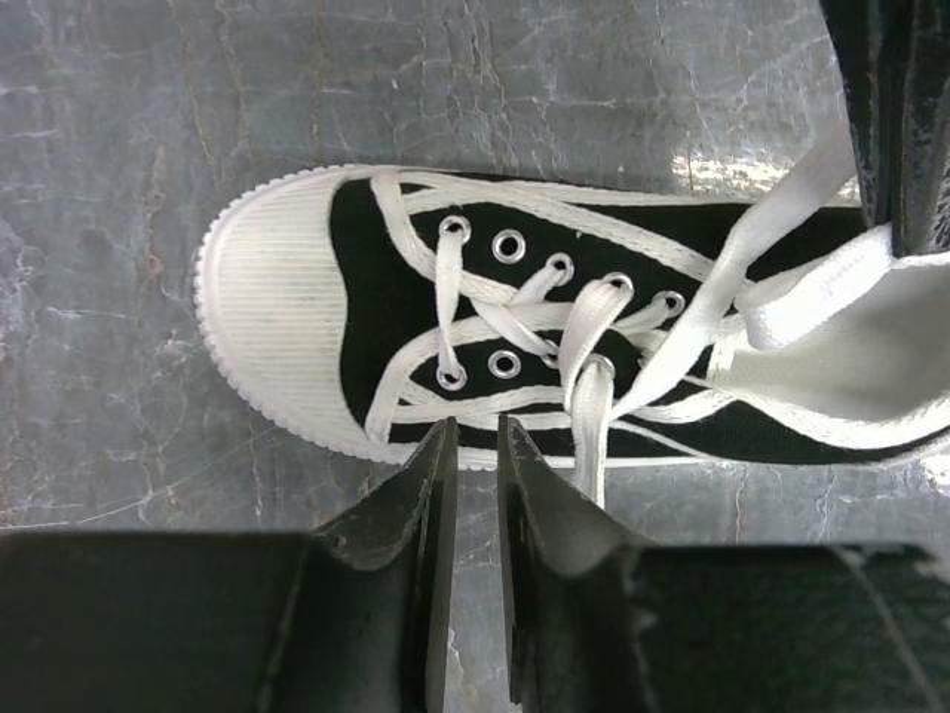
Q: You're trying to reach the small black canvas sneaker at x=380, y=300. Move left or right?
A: left
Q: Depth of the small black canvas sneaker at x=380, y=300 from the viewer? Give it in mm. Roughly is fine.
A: 163
